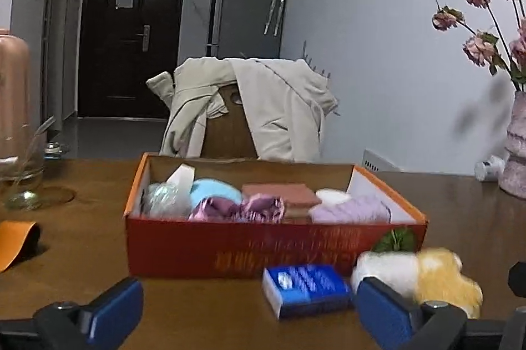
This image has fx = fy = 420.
Q1. If the fluffy white-and-yellow plush toy got shoved toward the flat blue packet seen at 306,289, would it move to the right from the camera's view?
A1. no

Q2. Imagine wiping the image blank with a sideways stroke beginning at the right border. Does the fluffy white-and-yellow plush toy vanish ahead of the centre point?
A2. yes

